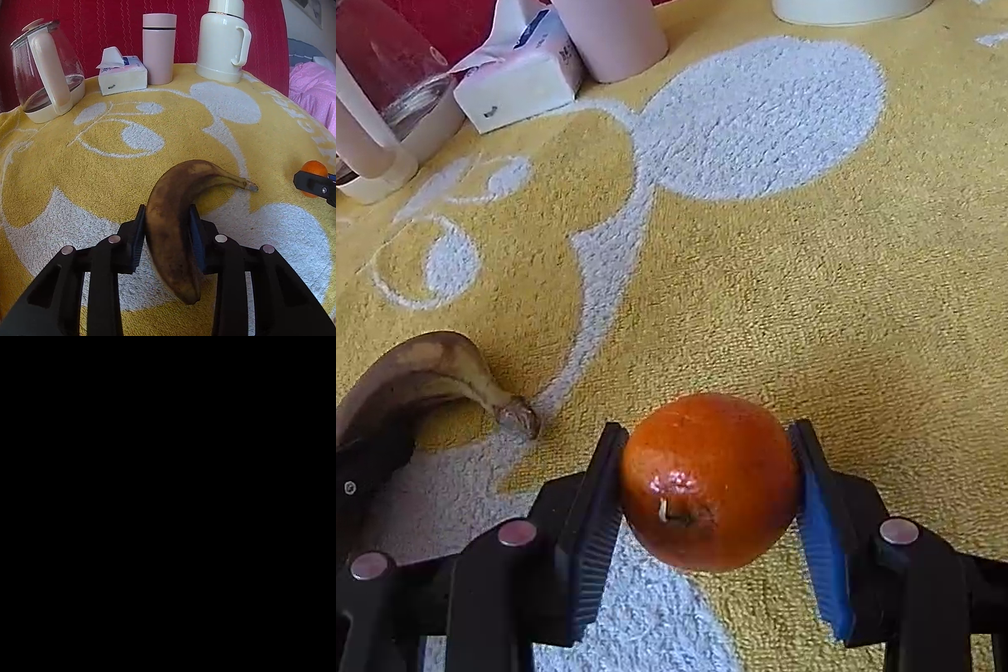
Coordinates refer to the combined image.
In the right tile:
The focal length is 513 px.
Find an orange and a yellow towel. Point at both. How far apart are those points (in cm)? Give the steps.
Orange: pixel (708, 493), depth ≈ 9.2 cm
Yellow towel: pixel (960, 296), depth ≈ 14.8 cm
Gap across the image ≈ 8.9 cm
Depth gap = 14.8 - 9.2 = 5.6 cm
Distance = √(gap across the image² + depth gap²) = √(8.9² + 5.6²) = 10.5 cm
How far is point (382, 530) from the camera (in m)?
0.158
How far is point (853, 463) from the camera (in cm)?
12.8
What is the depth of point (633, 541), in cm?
13.2
